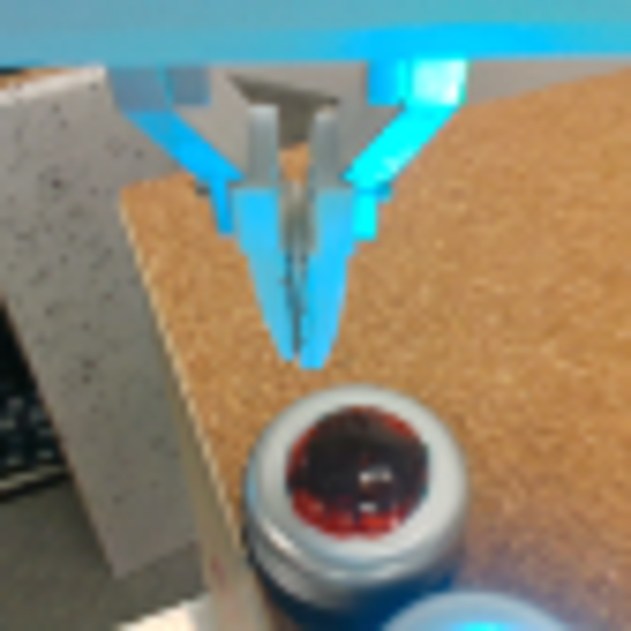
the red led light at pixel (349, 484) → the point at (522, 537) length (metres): 0.071
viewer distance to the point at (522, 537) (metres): 0.259
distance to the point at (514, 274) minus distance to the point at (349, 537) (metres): 0.121
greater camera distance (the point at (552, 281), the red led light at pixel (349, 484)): point at (552, 281)
